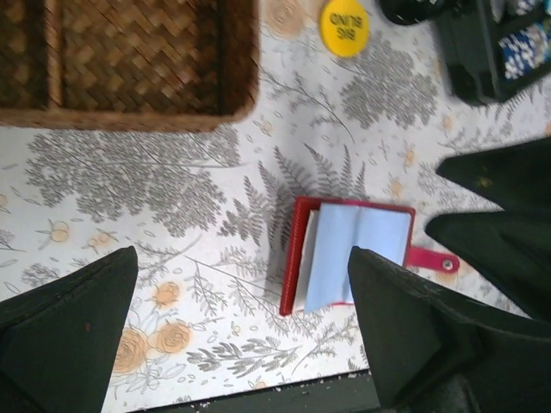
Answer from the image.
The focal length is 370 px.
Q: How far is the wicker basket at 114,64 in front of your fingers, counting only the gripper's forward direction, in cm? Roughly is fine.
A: 16 cm.
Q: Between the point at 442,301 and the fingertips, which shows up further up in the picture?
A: The fingertips.
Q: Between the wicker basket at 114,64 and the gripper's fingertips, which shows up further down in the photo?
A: The gripper's fingertips.
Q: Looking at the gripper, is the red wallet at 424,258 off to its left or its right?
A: Right.
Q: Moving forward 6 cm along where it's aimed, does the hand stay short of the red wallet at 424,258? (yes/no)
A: Yes.
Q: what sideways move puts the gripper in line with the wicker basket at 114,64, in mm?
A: 93 mm left.
